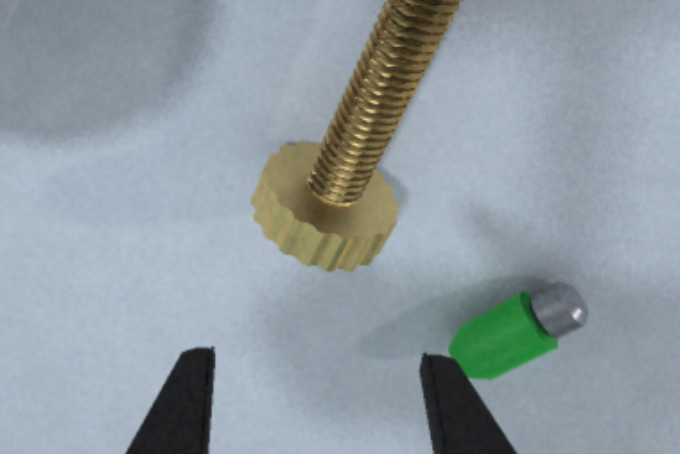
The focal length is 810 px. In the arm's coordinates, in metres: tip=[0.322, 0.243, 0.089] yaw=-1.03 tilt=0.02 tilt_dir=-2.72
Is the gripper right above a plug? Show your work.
Plug: pixel (517, 331)
Spot straight below the gripper: (302, 38)
Gap right in the picture ≈ 0.072 m
Gap up in the picture ≈ -0.093 m
Picture right, in the arm's axes = (cos(yaw), sin(yaw)) = (cos(-1.03), sin(-1.03)) = (0.515, -0.857)
Picture up, in the arm's axes = (-sin(yaw), cos(yaw)) = (0.857, 0.515)
Move = gap right × picture right + gap up × picture up = 0.072 × (0.515, -0.857) + (-0.093) × (0.857, 0.515) = (-0.043, -0.110) m
New position = tip + move = (0.322, 0.243) + (-0.043, -0.110) = (0.279, 0.133) m
Length of the move = √((-0.043)² + (-0.110)²) = 0.118 m
Lined up (within 0.02 m)? 0.118 ≥ 0.02, so no
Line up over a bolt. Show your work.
Bolt: pixel (370, 110)
Spot straight below the gripper: (302, 38)
Gap right in the picture ≈ 0.016 m
Gap up in the picture ≈ -0.005 m
Picture right, in the arm's axes = (cos(yaw), sin(yaw)) = (cos(-1.03), sin(-1.03)) = (0.515, -0.857)
Picture up, in the arm's axes = (-sin(yaw), cos(yaw)) = (0.857, 0.515)
Move = gap right × picture right + gap up × picture up = 0.016 × (0.515, -0.857) + (-0.005) × (0.857, 0.515) = (0.004, -0.016) m
New position = tip + move = (0.322, 0.243) + (0.004, -0.016) = (0.326, 0.227) m
Length of the move = √(0.004² + (-0.016)²) = 0.016 m
Already lined up (within 0.02 m)? 0.016 < 0.02, so yes
